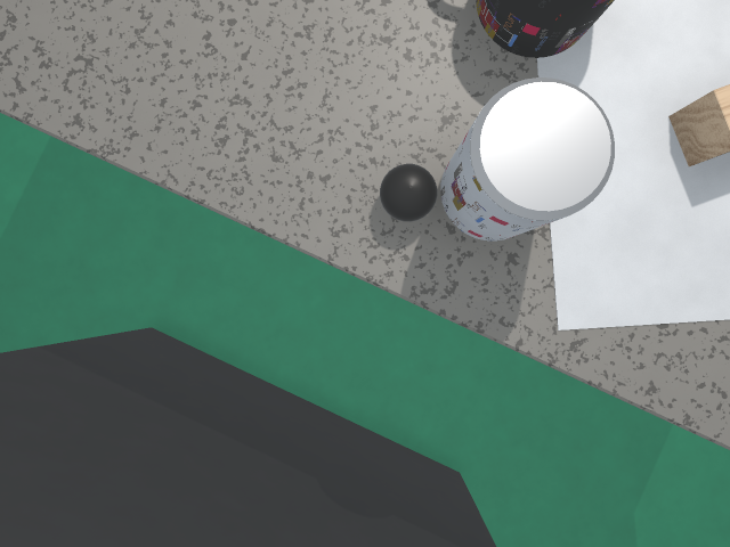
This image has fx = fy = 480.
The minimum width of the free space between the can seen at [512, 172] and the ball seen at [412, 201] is 0.5 cm.
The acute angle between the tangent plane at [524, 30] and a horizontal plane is 89°.
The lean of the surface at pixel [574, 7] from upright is 1°.
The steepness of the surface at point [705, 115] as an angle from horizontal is 90°.
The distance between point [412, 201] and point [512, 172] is 8.5 cm.
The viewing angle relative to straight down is 2°.
